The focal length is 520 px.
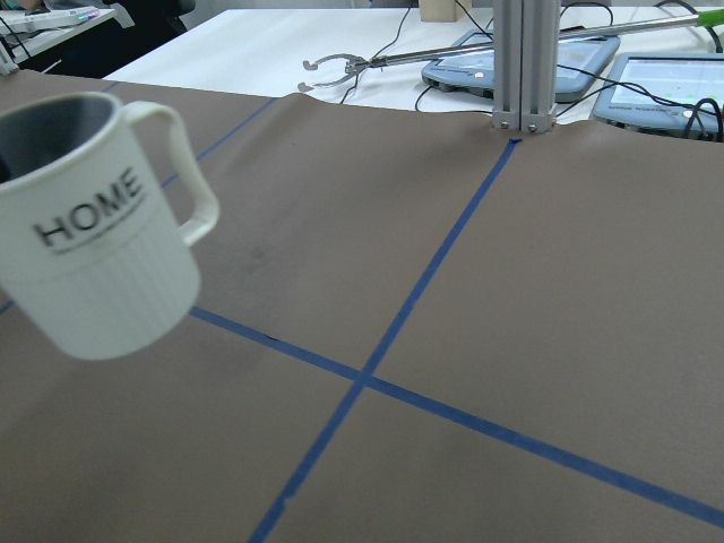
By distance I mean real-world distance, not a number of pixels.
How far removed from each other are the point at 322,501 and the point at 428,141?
443 millimetres

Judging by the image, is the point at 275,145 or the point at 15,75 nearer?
the point at 275,145

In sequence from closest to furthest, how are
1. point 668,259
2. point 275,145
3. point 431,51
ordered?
point 668,259
point 275,145
point 431,51

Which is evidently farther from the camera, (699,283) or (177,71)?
(177,71)

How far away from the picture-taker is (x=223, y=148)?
2.379ft

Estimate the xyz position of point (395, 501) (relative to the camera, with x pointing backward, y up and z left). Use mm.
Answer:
(-327, -145, -20)

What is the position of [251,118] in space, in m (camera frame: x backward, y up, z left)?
(-0.779, 0.226, 0.166)

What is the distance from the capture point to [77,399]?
43.5cm

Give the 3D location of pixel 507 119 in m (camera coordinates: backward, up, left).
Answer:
(-0.608, 0.175, -0.167)

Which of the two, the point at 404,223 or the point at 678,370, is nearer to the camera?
the point at 678,370

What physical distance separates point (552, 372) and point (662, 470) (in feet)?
0.292

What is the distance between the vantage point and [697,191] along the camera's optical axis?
1.598 ft

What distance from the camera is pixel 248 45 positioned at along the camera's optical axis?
1.347 m

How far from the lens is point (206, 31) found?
151.2 centimetres

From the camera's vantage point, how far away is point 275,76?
1150 mm

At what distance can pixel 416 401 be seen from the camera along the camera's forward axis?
37.8 cm

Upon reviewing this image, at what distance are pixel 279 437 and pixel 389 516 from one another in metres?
0.099

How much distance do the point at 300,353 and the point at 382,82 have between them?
74.0cm

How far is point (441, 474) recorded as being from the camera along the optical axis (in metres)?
0.335

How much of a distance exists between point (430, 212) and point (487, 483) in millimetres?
286

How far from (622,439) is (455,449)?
105mm

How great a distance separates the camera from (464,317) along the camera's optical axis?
428 mm

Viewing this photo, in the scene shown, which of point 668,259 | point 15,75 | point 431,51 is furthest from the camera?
point 15,75
